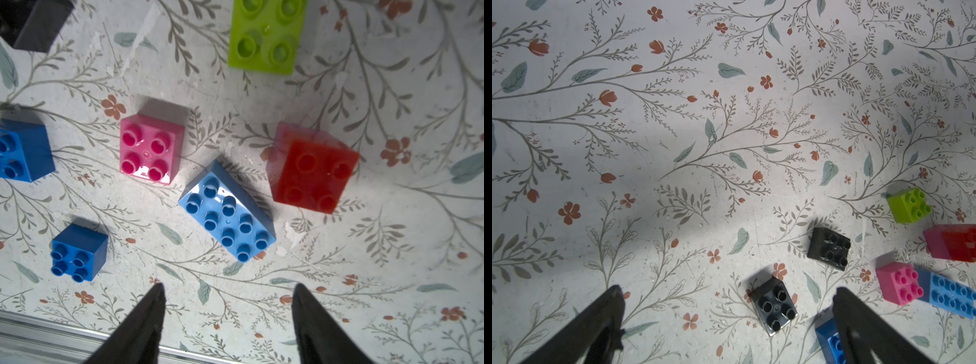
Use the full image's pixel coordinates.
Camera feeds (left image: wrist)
Based on the wrist camera, what up or down move of the end effector aligns it with the lime green brick at pixel column 266, row 34? Use inches. -> You need 4.0 inches up.
Move the jaws to point at the red brick at pixel column 311, row 174: how far each way? Use inches. -> Shift it 1.4 inches right and 1.9 inches up.
how far forward must the claw go to be level with the red brick at pixel column 311, row 174
Use inches. -> 0.9 inches from the fingertips.
